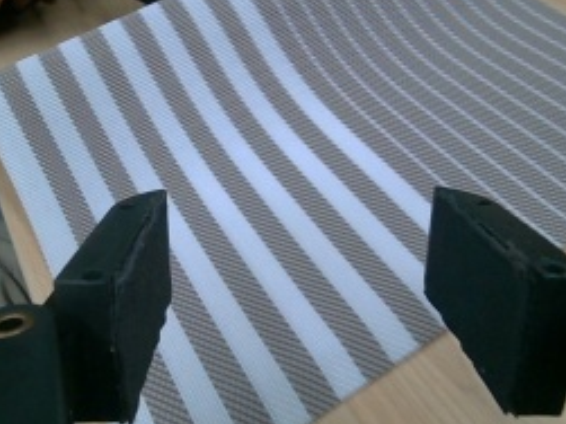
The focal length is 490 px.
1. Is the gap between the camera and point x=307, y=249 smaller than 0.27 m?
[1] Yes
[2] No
1
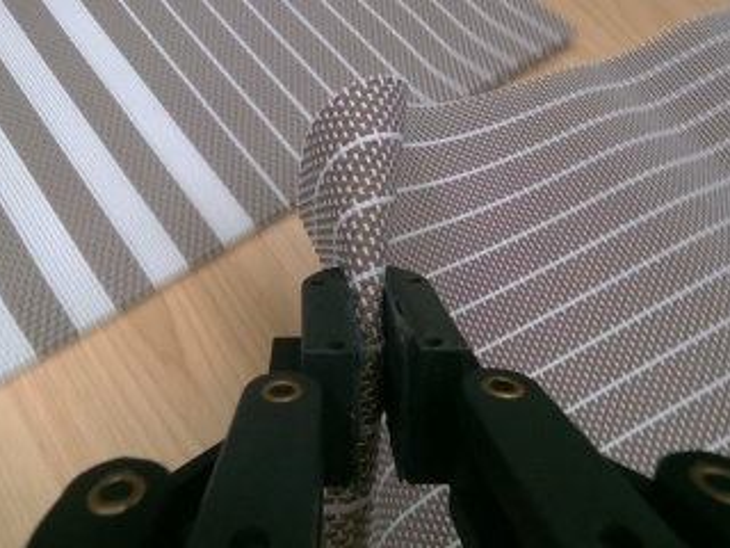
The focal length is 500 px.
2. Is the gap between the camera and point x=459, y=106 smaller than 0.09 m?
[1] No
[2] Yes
1
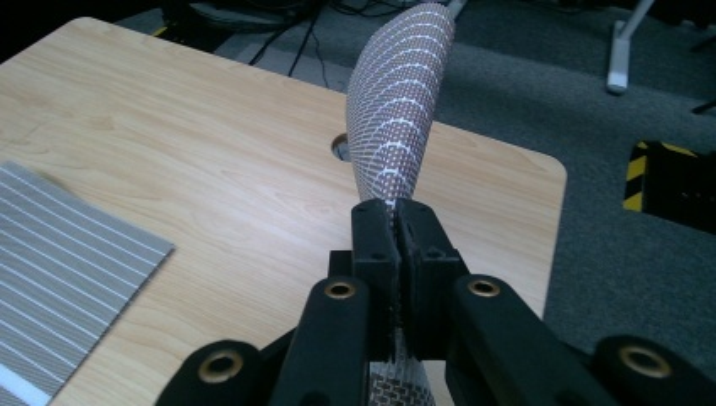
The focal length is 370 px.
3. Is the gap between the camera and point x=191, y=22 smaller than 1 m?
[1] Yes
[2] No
2
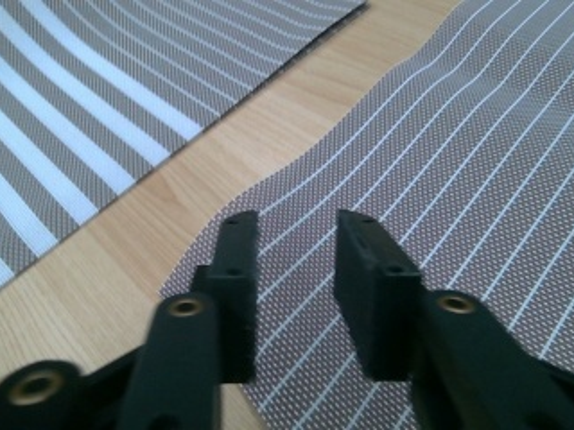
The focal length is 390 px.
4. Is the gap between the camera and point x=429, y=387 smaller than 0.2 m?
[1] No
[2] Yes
2
